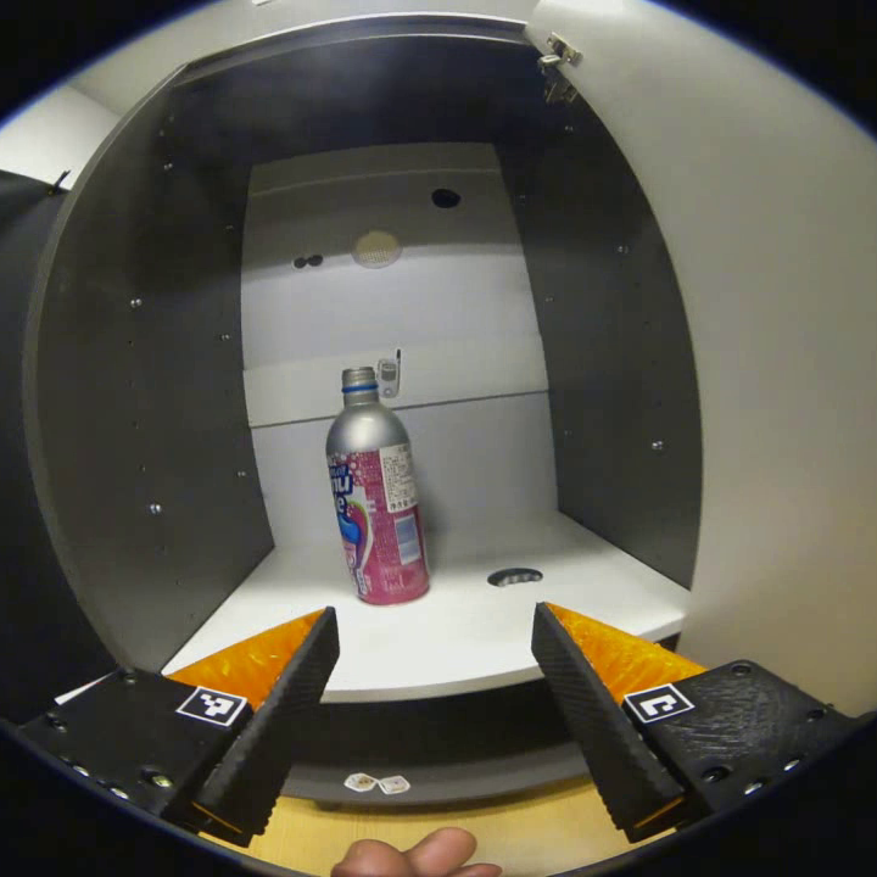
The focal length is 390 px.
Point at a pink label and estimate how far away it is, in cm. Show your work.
Position in the image: (378, 500)
Edges: (340, 531), (418, 520)
Size in pixels = √((418 - 340)² + (531 - 520)²) = 79 px
True size ≈ 5.7 cm
Depth = focal length × true size / size in pixels = 390 × 5.7 / 79 = 28.1 cm
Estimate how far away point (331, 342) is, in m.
0.412
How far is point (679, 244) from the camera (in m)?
0.160
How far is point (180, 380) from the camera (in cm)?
26.4
